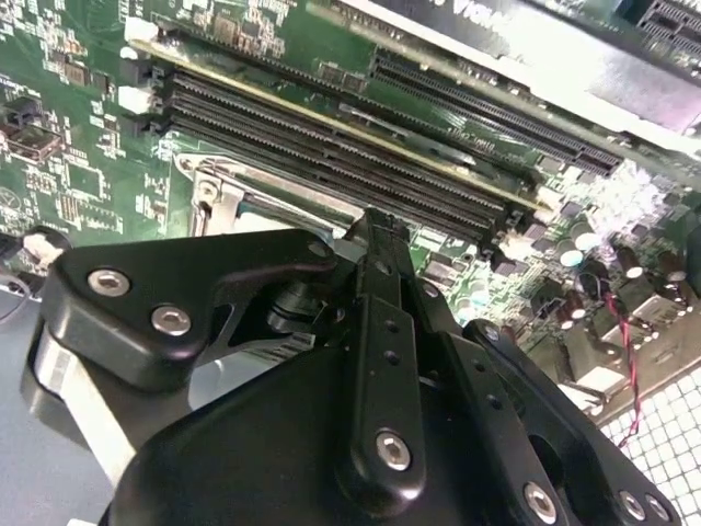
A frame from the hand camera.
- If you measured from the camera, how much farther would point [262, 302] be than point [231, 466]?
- Something like 5.0cm.
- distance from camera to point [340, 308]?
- The camera is 10.9cm from point [340, 308].
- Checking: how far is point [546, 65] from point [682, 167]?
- Roughly 3.4cm in a straight line.
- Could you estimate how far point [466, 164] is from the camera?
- That's 14.0cm.
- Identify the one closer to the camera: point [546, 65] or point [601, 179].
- Point [546, 65], it seems.
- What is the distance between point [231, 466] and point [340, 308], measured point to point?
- 5.5cm
